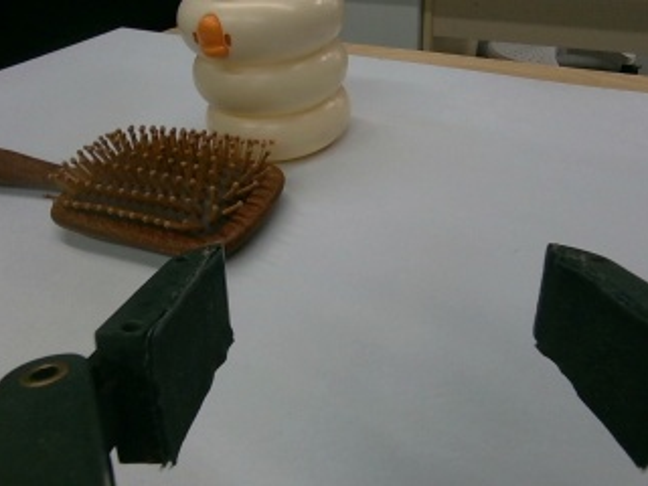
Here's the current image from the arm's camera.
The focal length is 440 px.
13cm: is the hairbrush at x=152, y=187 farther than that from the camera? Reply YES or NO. YES.
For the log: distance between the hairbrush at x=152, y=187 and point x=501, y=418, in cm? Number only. 19.9
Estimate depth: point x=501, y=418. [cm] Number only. 15.0
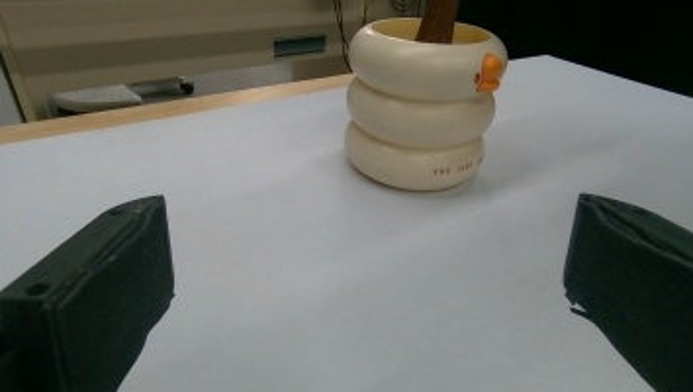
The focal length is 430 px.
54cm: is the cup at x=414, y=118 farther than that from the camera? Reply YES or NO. NO.
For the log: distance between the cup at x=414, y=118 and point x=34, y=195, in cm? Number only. 25.1
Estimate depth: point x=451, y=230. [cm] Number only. 26.4
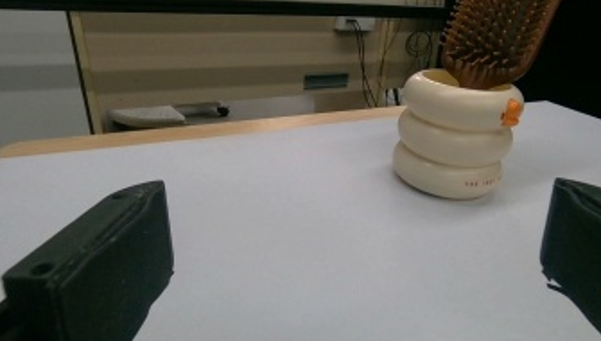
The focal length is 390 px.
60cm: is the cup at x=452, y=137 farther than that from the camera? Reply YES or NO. NO.
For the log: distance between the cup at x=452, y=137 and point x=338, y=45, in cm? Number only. 137.1
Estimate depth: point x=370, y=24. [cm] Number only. 158.9
